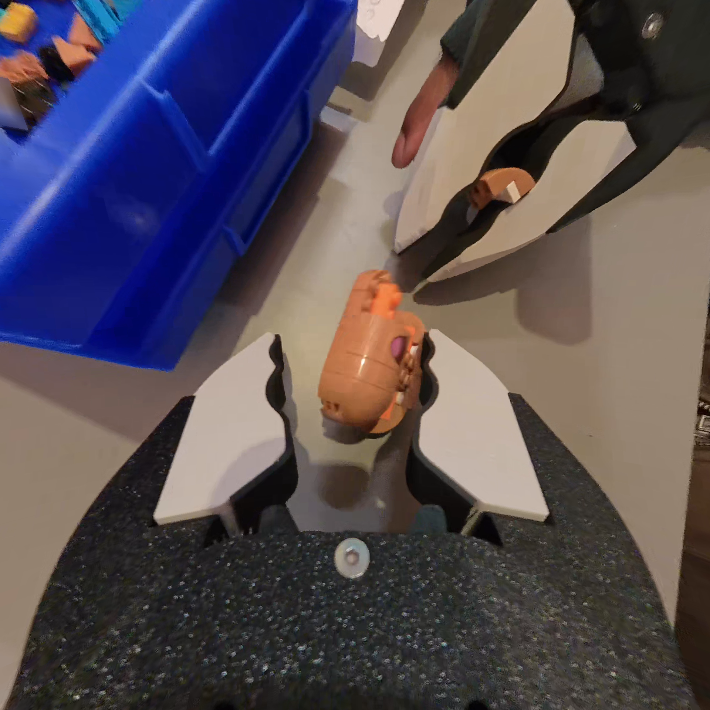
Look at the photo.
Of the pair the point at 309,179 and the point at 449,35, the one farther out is the point at 309,179.
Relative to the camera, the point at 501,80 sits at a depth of 4.1 in.
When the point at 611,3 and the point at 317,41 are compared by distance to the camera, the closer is the point at 611,3.
